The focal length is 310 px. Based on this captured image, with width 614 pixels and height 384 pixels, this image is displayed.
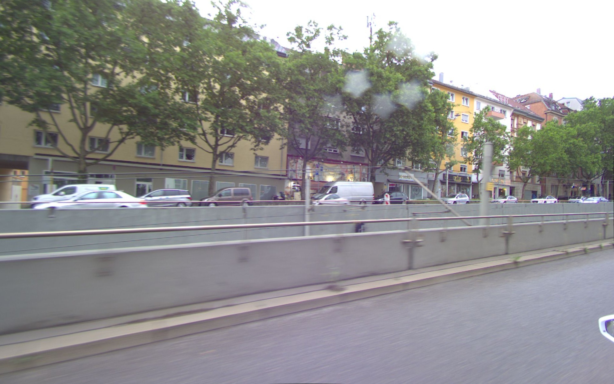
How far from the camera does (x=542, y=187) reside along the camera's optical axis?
6690 cm

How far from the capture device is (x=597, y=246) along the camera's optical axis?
9.56m

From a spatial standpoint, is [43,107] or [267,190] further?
[267,190]

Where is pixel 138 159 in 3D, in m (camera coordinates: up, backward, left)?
(3.16, -29.99, 16.29)

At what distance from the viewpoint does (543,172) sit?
57662 mm

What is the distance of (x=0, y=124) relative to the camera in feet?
82.9

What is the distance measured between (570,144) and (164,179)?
61618 millimetres

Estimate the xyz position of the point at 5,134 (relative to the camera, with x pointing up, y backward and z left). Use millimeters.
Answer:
(4599, -25417, 24552)

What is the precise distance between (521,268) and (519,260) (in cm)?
57

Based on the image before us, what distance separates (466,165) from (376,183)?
19011 mm

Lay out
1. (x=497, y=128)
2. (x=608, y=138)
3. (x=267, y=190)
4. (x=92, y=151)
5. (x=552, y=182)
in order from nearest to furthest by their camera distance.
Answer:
(x=92, y=151) < (x=267, y=190) < (x=497, y=128) < (x=608, y=138) < (x=552, y=182)

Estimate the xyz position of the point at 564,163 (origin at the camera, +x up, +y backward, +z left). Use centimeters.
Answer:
(497, -5302, -4291)

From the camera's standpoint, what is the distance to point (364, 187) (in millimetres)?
32118

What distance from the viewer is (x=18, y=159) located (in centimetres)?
2651

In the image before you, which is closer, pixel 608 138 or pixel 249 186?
pixel 249 186

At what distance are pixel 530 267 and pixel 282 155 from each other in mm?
32082

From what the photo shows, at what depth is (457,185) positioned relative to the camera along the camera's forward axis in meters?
53.0

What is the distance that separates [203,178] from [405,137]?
2265 centimetres

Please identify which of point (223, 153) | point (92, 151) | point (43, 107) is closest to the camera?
point (43, 107)

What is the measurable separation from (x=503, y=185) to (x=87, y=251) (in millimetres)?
65560

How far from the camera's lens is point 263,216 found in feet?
46.0

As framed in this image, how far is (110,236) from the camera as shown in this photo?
1110 centimetres

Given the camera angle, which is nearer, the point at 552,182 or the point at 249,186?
the point at 249,186
